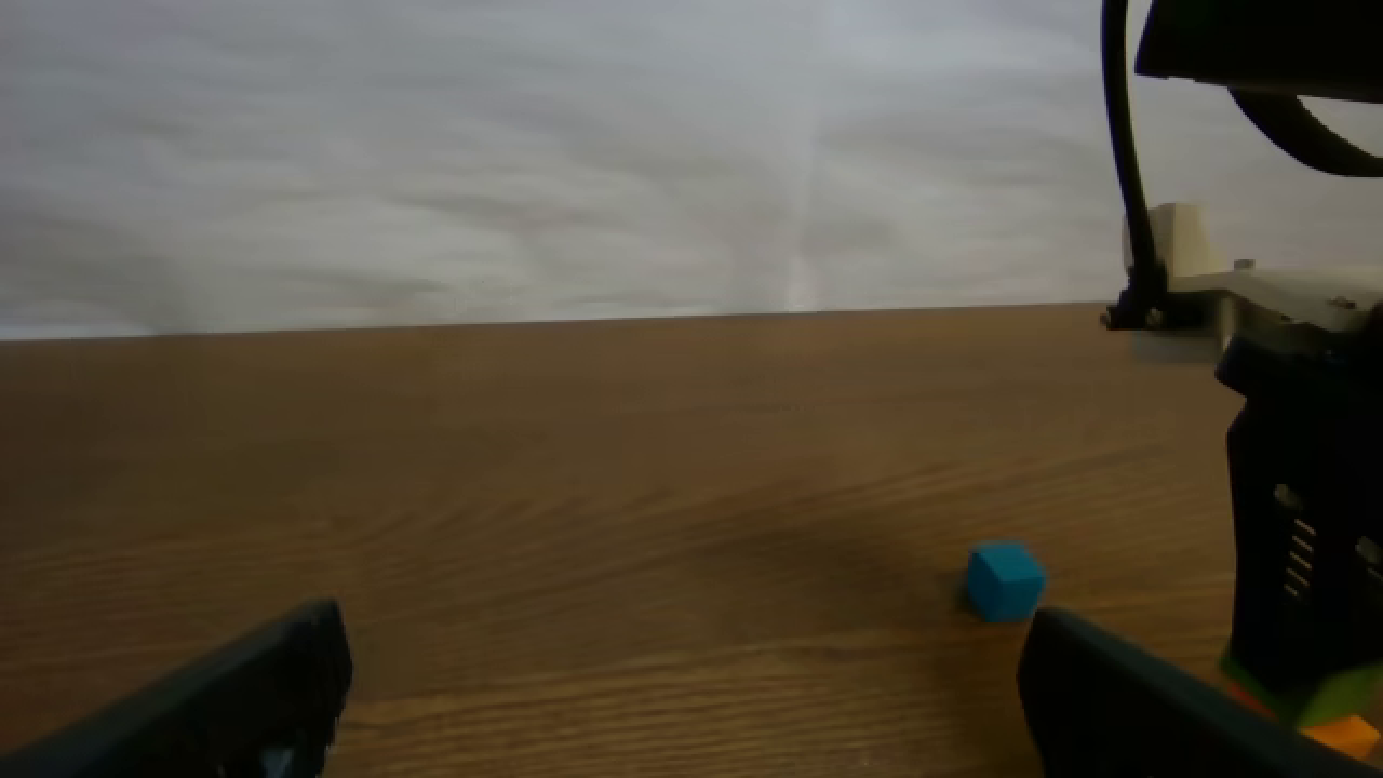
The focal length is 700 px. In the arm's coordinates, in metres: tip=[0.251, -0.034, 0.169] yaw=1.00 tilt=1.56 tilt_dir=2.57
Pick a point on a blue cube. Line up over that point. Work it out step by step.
Blue cube: at (1005, 582)
Going straight down, the gripper lands: below the image
Gap right in the image ≈ 0.155 m
Gap up in the image ≈ 0.193 m
Image right, in the arm's axes = (cos(yaw), sin(yaw)) = (cos(1.00), sin(1.00)) = (0.540, 0.841)
Image up, in the arm's axes = (-sin(yaw), cos(yaw)) = (-0.841, 0.540)
Move = gap right * image right + gap up * image up = 0.155 * (0.540, 0.841) + 0.193 * (-0.841, 0.540) = (-0.079, 0.235) m
Target = tip + move = (0.251, -0.034) + (-0.079, 0.235) = (0.172, 0.201) m
Distance to move = sqrt((-0.079)^2 + 0.235^2) = 0.248 m
Already lined up (within 0.02 m)? 0.248 >= 0.02, so no
